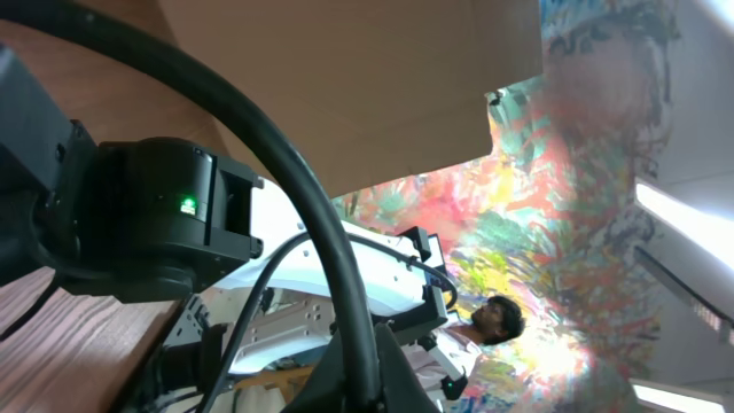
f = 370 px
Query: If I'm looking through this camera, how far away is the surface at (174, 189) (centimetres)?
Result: 18.6 centimetres.
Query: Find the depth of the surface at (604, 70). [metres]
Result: The camera is 2.311 metres from the surface at (604, 70).
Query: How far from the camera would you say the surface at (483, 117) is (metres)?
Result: About 0.894 metres.
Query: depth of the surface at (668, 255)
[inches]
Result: Its depth is about 105.7 inches.
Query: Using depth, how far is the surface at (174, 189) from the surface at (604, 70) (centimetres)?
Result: Somewhere around 278.5 centimetres.
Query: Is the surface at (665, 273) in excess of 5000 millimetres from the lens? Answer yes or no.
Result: No
